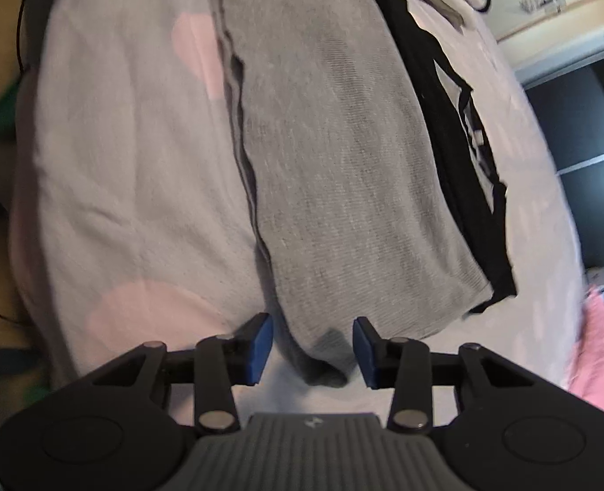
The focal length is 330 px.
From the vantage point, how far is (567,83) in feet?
5.245

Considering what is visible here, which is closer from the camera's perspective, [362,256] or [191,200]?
[191,200]

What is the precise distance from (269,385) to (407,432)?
3.82 inches

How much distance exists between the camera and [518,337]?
0.341 meters

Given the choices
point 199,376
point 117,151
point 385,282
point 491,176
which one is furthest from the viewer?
point 491,176

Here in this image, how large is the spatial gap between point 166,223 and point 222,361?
0.235 ft

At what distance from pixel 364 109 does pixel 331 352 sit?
6.07 inches

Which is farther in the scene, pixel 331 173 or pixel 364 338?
pixel 331 173

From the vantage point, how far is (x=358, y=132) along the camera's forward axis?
198mm

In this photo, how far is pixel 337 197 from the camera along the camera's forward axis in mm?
165

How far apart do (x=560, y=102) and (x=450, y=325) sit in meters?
2.533

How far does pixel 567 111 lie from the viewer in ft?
5.455

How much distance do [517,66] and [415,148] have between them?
8.412 feet

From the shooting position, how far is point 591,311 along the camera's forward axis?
33.35 inches

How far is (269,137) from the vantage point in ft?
0.529

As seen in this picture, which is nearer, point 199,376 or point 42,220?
point 199,376

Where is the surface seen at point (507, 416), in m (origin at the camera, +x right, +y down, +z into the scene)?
(0.041, 0.034, 0.050)

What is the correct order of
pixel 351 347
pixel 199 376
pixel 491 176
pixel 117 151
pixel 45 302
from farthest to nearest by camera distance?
pixel 491 176, pixel 351 347, pixel 117 151, pixel 45 302, pixel 199 376

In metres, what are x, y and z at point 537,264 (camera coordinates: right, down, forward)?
(0.422, 0.035, 0.484)

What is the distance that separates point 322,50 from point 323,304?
16.7cm

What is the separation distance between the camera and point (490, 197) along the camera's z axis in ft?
1.178

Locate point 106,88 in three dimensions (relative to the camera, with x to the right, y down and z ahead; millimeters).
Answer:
(-91, -72, 121)

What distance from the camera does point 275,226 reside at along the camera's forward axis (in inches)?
6.21
